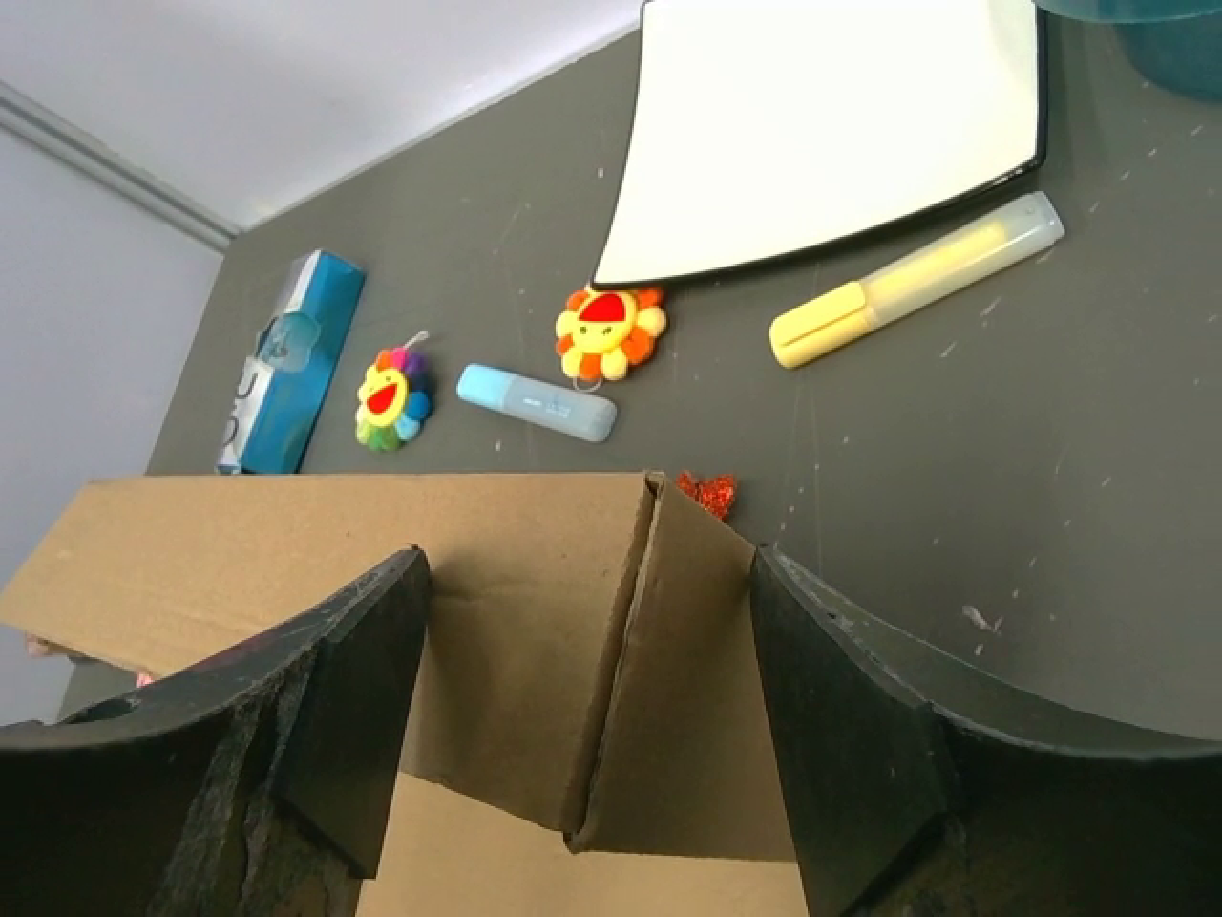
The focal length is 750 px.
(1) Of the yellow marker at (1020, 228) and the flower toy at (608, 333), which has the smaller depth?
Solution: yellow marker
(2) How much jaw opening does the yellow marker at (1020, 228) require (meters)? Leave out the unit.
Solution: 0.020
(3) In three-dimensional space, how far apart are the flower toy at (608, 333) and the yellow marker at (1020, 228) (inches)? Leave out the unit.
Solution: 7.5
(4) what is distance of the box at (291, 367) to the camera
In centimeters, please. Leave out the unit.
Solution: 57.1
